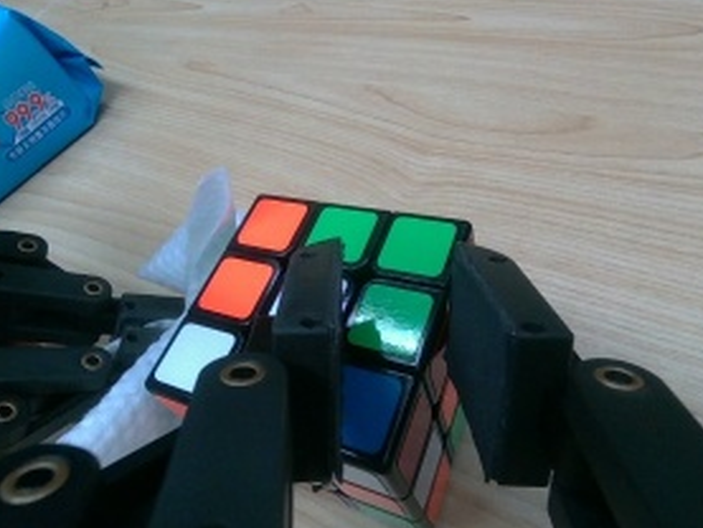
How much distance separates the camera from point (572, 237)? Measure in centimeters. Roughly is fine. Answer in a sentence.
It's roughly 18 cm from the lens.
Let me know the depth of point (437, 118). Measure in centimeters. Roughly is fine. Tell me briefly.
23 cm from the camera.
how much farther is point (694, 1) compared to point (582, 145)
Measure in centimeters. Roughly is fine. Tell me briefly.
Something like 3 cm.
